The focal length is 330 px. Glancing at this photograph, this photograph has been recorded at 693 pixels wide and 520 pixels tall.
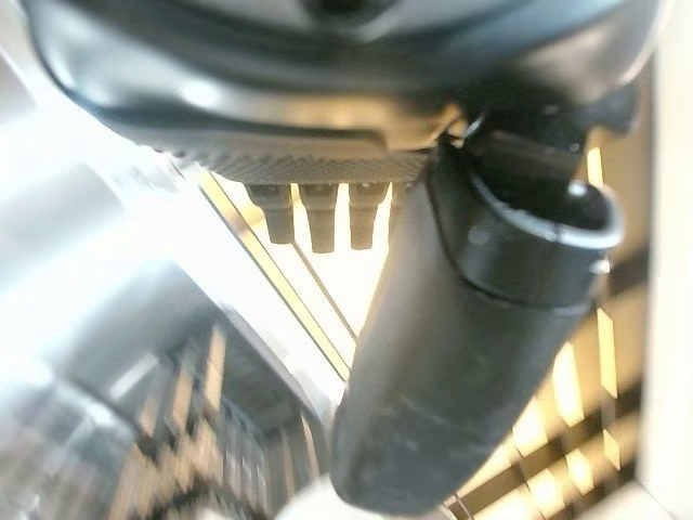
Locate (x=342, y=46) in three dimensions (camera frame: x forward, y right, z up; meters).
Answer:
(0.044, -0.003, 0.031)

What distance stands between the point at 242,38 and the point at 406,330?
52 millimetres

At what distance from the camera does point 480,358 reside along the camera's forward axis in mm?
59

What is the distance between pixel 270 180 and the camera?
0.084m

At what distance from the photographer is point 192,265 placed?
362mm

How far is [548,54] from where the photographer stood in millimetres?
43

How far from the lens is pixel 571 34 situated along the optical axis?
0.042 meters

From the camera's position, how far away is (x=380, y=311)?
7.0 centimetres

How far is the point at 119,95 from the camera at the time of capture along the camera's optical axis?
1.95 inches

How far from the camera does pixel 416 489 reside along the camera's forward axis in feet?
0.279

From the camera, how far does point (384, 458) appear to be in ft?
0.265

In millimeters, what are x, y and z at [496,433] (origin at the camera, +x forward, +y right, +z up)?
(69, 28, -33)

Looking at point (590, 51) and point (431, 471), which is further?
point (431, 471)

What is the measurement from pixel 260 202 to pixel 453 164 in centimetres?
8.1

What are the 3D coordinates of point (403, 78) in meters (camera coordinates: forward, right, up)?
(0.047, 0.006, 0.028)

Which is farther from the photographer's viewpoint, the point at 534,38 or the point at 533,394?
the point at 533,394

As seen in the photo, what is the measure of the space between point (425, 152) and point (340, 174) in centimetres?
2.2

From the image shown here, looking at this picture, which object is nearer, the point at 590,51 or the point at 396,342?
the point at 590,51

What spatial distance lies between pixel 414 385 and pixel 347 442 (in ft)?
0.119

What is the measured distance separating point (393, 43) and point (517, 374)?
0.184 ft

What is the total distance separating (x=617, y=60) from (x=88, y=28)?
7.1 cm
